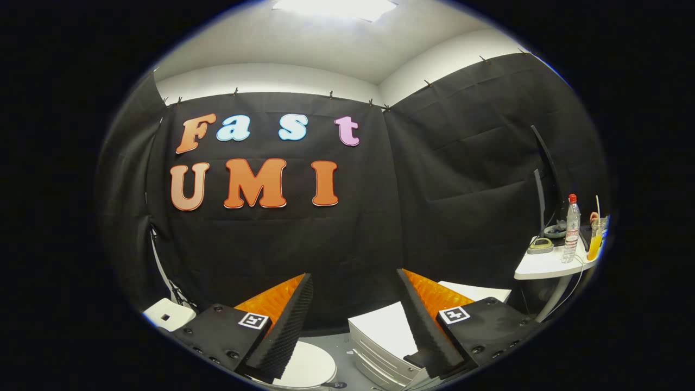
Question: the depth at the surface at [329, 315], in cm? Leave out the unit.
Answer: 104.1

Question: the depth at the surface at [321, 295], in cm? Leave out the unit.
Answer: 103.5

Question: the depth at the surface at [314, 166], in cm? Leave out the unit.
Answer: 111.8

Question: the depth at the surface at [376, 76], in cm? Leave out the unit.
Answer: 191.0

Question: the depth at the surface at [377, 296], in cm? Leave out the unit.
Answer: 119.2

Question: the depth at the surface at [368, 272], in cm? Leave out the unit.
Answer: 118.6

